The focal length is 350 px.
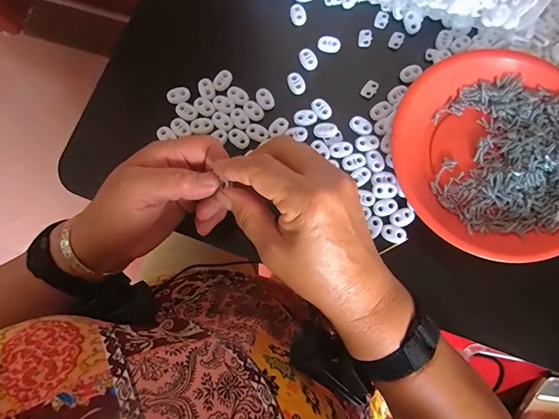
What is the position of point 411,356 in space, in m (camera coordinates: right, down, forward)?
(0.085, 0.095, 0.222)

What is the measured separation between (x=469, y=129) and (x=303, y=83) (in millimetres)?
168

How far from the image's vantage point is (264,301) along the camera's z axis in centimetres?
36.8

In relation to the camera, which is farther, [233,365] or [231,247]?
[231,247]

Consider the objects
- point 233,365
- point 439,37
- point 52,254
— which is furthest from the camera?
point 439,37

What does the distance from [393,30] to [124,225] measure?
0.324 meters

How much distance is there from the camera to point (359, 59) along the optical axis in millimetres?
357

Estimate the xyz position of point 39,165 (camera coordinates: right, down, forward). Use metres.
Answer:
(-0.952, -0.176, 1.368)

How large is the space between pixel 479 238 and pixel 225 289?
10.00 inches

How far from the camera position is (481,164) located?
1.076ft

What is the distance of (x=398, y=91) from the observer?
1.123 feet

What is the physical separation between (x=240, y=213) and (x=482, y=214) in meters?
0.233

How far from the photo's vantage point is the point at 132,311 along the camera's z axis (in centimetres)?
27.3

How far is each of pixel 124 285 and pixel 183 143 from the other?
0.427 ft

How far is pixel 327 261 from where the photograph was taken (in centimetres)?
20.3

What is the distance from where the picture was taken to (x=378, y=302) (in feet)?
0.726

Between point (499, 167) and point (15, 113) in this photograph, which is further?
point (15, 113)

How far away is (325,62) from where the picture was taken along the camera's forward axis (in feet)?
1.165

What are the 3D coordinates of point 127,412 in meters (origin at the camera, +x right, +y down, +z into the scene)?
(-0.084, 0.113, 0.191)

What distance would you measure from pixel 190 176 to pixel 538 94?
1.090 feet

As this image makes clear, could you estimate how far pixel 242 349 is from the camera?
0.244 metres

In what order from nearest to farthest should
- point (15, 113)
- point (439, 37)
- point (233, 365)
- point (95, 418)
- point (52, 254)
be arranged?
1. point (95, 418)
2. point (233, 365)
3. point (52, 254)
4. point (439, 37)
5. point (15, 113)

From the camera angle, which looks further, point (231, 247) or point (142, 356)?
point (231, 247)
